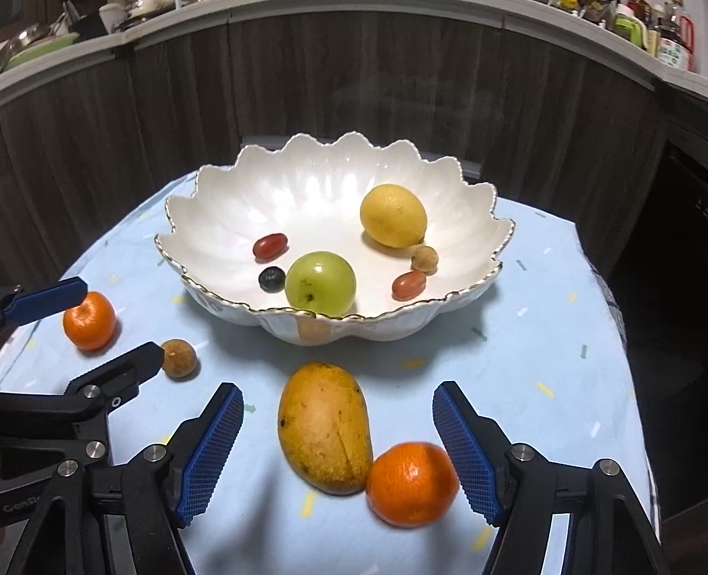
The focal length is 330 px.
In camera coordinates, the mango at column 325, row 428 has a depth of 148 mm.
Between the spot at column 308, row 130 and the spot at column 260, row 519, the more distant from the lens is the spot at column 308, row 130.
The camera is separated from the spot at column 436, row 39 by 482 mm.
